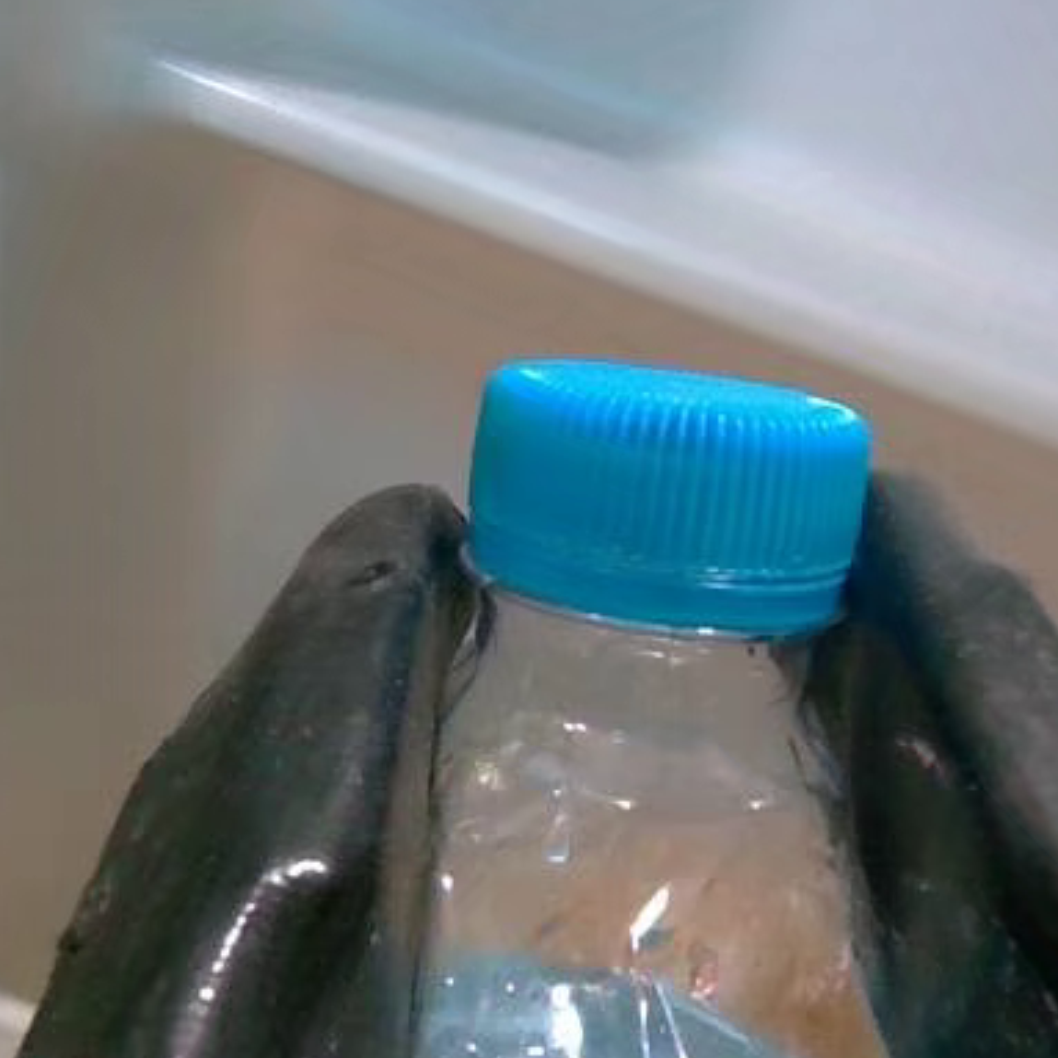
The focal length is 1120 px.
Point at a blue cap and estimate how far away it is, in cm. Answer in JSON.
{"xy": [642, 495], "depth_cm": 7.8}
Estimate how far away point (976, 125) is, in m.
0.192
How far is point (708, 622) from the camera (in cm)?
8.0
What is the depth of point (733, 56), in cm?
19.4
